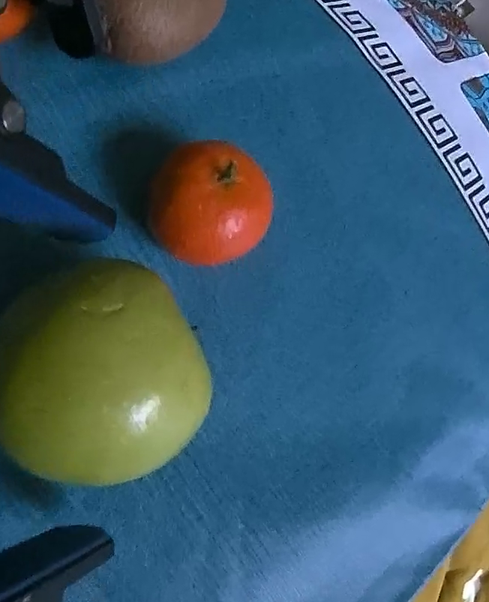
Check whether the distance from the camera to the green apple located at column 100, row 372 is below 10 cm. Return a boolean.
True
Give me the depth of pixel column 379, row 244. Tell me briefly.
I'd estimate 18.0 cm.
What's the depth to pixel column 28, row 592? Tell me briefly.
I'd estimate 6.6 cm.
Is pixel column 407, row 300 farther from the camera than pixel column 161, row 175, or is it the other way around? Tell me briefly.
Pixel column 407, row 300 sits farther back.
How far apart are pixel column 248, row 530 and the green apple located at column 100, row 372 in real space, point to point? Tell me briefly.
About 8.3 cm, straight-line.
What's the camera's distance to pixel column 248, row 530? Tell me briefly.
About 13.5 cm.
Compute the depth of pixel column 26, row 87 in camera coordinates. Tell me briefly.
I'd say 13.9 cm.
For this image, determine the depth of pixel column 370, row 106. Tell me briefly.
About 19.8 cm from the camera.
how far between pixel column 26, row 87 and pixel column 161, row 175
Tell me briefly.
6.7 cm
